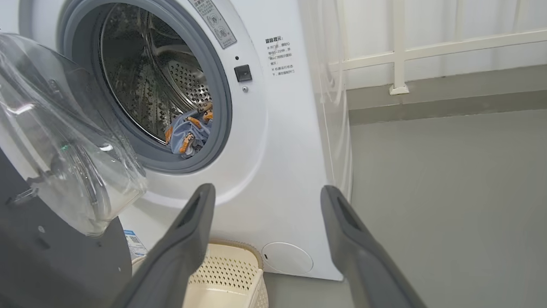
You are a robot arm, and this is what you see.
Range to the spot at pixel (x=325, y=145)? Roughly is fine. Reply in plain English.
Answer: It's 380 millimetres away.
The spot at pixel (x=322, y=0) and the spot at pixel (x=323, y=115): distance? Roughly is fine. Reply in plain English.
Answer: Looks like 188 millimetres.
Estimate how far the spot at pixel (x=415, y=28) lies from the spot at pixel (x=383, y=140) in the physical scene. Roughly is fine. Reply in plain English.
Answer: Around 407 millimetres, point to point.
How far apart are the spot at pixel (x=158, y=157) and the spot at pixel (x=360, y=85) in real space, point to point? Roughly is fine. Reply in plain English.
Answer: Looks like 853 millimetres.
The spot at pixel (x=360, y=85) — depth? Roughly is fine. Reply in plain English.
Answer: 1075 millimetres, roughly.
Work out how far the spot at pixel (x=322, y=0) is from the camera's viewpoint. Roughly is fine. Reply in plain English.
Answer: 405 millimetres.
